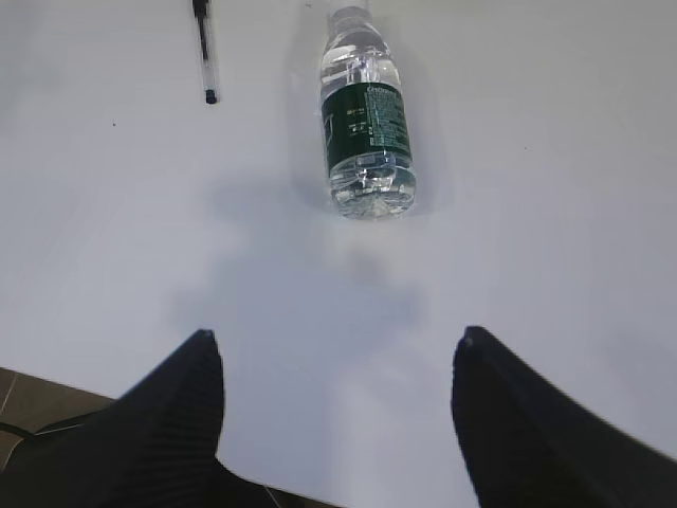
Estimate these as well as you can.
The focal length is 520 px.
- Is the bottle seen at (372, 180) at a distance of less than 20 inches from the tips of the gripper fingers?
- Yes
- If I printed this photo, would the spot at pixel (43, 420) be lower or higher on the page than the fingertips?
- Lower
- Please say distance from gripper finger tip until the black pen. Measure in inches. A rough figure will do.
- Approximately 14 inches
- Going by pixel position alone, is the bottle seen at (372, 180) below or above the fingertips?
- Above
